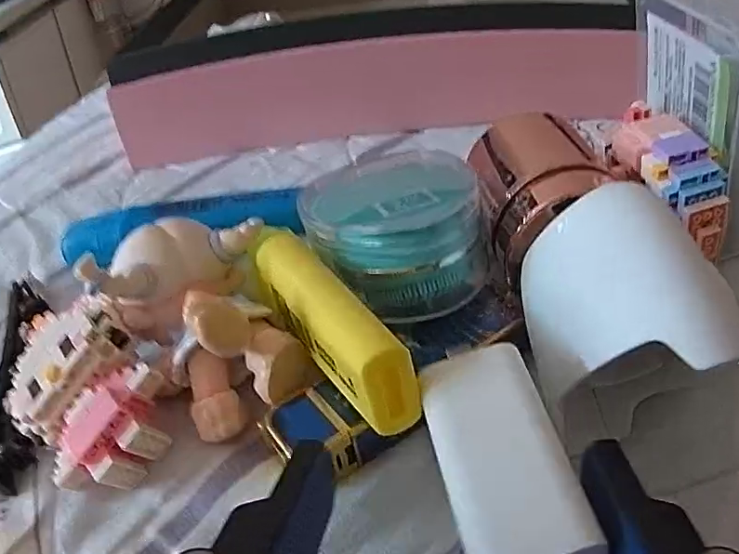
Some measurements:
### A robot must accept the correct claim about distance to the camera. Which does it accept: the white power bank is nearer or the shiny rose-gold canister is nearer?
the white power bank is nearer

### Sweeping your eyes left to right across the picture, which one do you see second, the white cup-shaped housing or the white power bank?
the white cup-shaped housing

